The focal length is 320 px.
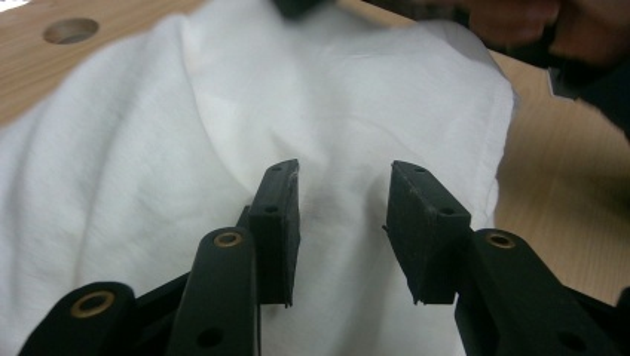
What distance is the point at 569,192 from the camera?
21.3 cm

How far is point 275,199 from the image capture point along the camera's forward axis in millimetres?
83

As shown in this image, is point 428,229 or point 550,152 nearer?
point 428,229

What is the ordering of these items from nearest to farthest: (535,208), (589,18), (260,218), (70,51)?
(260,218) → (589,18) → (535,208) → (70,51)

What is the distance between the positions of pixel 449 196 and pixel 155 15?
37.7cm

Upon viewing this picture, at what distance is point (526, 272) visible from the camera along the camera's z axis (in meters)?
0.06

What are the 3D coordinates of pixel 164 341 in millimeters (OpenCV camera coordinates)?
(-29, 32, 62)

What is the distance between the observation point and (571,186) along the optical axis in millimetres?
216

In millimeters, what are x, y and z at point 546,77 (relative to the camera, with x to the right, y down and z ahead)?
(209, -91, 289)

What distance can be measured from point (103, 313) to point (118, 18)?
381 mm

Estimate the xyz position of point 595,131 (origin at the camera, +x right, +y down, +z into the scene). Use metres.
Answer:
(0.218, -0.037, 0.249)

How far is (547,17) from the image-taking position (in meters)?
0.15

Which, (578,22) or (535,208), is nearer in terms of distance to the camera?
(578,22)

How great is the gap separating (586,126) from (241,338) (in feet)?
1.02

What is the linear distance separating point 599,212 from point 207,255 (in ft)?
0.81

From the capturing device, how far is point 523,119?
0.828 feet

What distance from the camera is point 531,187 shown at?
213 millimetres

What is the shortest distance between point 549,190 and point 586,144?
0.209ft

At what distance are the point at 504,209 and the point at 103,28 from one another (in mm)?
393

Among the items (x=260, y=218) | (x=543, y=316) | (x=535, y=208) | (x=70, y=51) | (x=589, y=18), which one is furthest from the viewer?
(x=70, y=51)

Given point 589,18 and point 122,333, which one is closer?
point 122,333

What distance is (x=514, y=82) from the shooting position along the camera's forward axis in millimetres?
283

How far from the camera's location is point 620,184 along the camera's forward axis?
21.8cm
